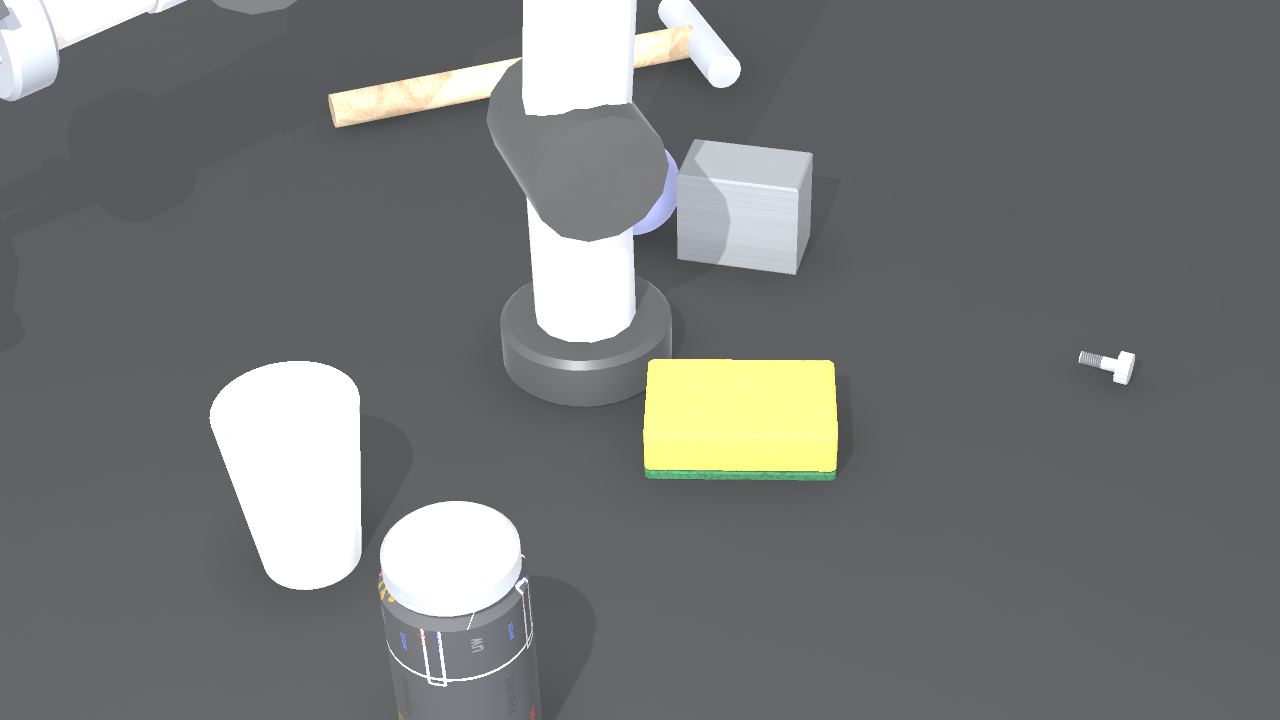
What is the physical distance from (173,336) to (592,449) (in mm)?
294

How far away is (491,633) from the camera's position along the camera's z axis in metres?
0.844

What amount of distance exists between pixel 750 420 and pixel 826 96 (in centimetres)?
42.3

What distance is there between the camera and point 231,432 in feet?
3.239

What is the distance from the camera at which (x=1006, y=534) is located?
103.2cm

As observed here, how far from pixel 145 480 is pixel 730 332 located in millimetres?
366

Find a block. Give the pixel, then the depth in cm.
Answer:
(744,206), 120.4 cm

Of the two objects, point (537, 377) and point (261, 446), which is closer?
point (261, 446)

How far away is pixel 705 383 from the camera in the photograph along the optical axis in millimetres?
1089

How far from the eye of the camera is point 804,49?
1.464m

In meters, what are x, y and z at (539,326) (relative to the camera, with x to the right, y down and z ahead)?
(-0.061, -0.020, 1.134)

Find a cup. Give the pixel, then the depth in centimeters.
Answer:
[299,484], 95.5 centimeters

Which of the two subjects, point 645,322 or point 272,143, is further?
point 272,143

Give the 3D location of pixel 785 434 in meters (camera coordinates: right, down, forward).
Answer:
(0.081, 0.042, 1.051)

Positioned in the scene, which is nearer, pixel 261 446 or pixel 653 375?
pixel 261 446

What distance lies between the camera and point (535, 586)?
1.010 m

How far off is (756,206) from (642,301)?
0.356 ft

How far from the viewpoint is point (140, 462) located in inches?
43.27

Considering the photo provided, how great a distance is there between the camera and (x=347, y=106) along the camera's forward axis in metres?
1.374
